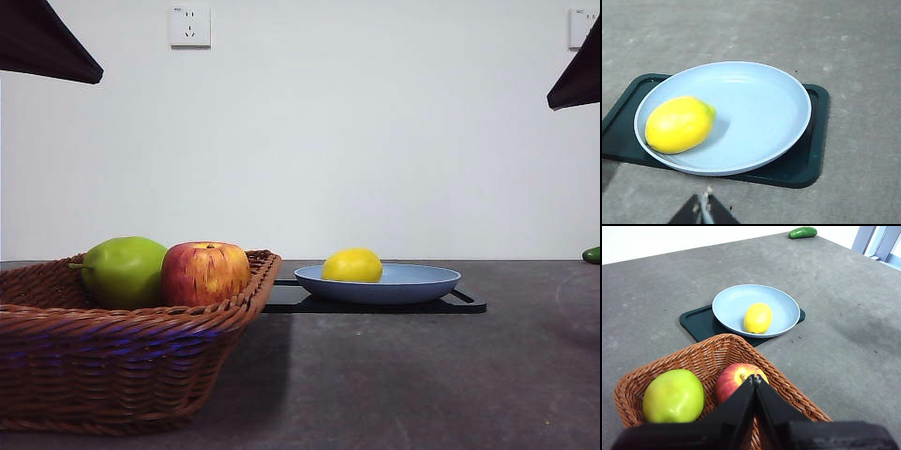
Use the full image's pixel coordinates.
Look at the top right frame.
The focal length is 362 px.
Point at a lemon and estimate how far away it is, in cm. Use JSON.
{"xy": [678, 123], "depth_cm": 36.7}
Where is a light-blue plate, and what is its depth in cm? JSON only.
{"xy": [769, 110], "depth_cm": 42.7}
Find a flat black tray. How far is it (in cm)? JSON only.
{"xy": [805, 163], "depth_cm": 37.0}
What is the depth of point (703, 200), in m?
0.12
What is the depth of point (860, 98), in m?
0.44
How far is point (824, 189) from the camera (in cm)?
35.2
